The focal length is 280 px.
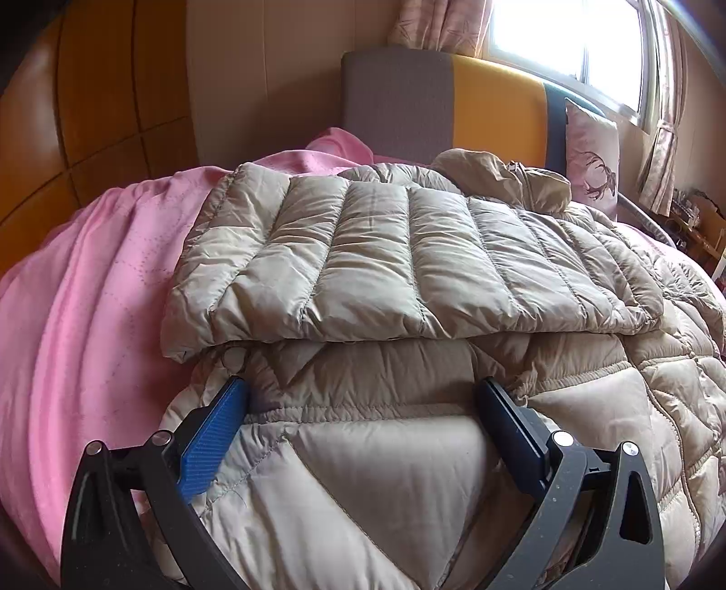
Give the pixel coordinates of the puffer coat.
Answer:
(408, 282)

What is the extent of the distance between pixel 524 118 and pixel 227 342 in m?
1.133

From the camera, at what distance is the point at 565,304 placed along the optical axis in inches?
4.45

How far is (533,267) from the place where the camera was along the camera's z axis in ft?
0.453

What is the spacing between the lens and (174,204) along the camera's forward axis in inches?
13.05

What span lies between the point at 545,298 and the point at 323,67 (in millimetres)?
1302

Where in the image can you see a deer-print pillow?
[592, 154]

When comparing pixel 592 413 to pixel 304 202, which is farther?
pixel 304 202

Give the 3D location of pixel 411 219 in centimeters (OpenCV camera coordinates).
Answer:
(2.9, -5.1, 16.8)

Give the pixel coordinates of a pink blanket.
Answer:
[81,295]

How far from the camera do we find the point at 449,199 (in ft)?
0.630

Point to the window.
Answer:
(566, 36)

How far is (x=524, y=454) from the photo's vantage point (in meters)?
0.066

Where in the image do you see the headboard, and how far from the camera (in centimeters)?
[494,105], 73.5 centimeters

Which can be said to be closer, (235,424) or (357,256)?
(235,424)

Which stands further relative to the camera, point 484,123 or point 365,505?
point 484,123

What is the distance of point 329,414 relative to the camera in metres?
0.099

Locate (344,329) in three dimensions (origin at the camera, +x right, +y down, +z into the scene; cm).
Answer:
(-0.8, 1.1, 10.7)

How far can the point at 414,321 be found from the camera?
0.108m

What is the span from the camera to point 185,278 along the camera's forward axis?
12.8 cm

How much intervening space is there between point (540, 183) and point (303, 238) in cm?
25.7

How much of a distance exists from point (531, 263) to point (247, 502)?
0.177 metres
